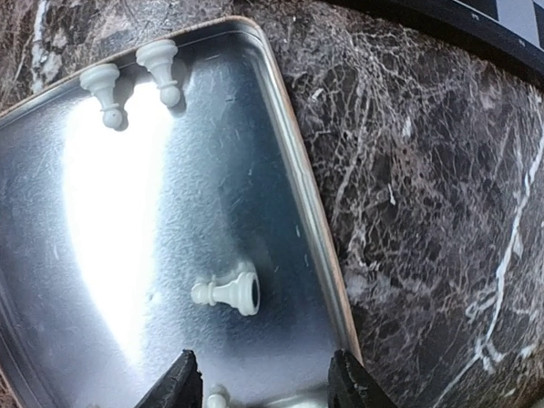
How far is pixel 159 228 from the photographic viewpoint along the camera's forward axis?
0.371ft

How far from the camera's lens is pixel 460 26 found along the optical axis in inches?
4.11

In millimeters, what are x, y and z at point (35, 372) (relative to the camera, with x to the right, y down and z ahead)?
(-120, 86, 111)

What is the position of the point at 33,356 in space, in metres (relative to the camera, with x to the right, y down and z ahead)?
(-0.119, 0.076, 0.111)

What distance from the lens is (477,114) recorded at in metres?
0.122

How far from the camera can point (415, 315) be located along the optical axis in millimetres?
125

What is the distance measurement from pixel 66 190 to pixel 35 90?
5.2 cm

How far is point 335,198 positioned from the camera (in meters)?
0.119

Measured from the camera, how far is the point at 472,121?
4.82 inches

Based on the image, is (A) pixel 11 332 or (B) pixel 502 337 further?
(B) pixel 502 337

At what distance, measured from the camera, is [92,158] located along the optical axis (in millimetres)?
109

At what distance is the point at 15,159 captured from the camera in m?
0.106

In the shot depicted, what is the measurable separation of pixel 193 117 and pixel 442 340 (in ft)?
0.494

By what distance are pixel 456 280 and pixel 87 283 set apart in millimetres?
163

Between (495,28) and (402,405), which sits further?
(402,405)

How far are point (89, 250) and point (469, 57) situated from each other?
0.194 metres

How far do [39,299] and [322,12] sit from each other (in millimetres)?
178

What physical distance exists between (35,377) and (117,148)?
127 mm

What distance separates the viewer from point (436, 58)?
0.393ft

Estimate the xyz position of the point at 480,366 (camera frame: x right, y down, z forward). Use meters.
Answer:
(0.116, 0.089, 0.131)

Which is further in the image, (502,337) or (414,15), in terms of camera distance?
(502,337)
